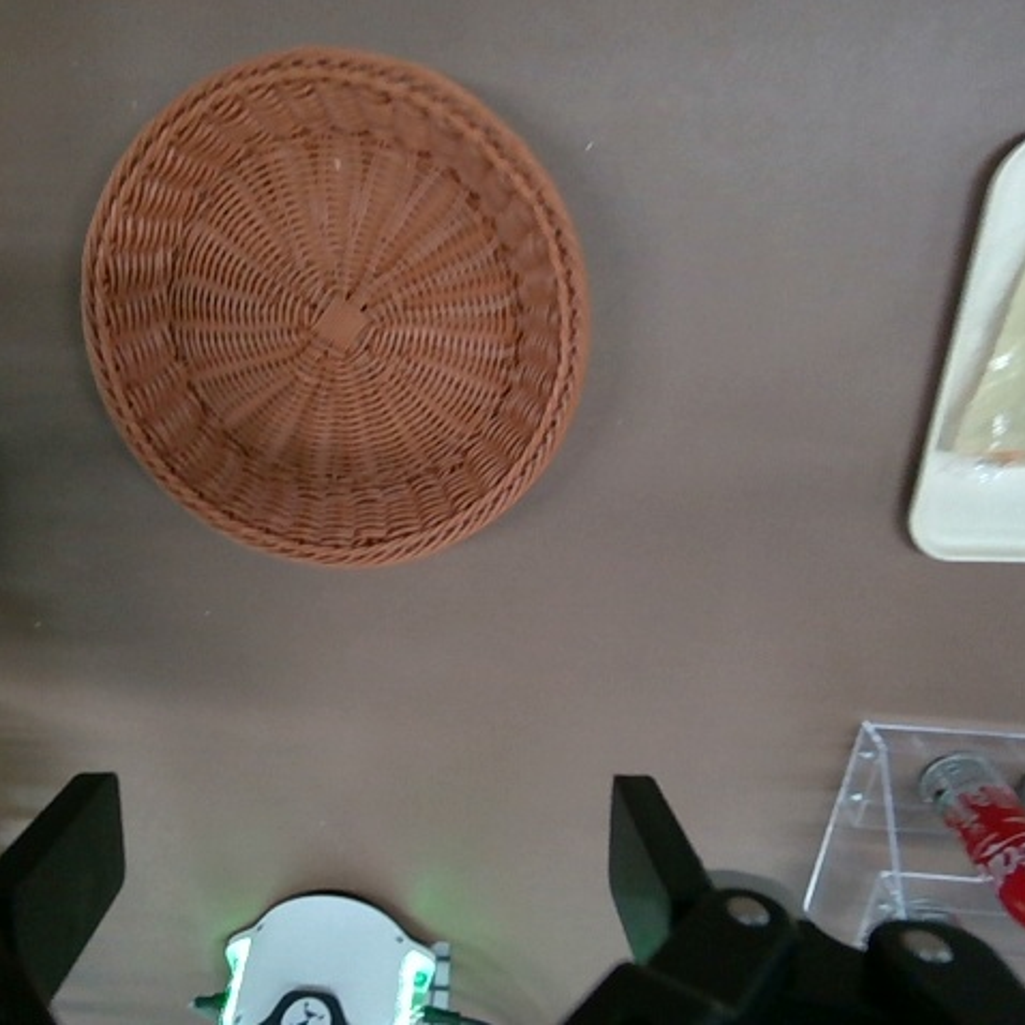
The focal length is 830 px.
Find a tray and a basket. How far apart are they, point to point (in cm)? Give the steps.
Tray: pixel (966, 511), depth ≈ 54.6 cm
Basket: pixel (337, 305), depth ≈ 50.7 cm
Gap in the image plane ≈ 42.9 cm
Depth gap = 54.6 - 50.7 = 3.9 cm
Straight-line distance = √(gap in the image plane² + depth gap²) = √(42.9² + 3.9²) = 43.1 cm
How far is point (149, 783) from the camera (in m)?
0.691
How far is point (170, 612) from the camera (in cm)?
62.2
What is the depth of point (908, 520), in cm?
55.6
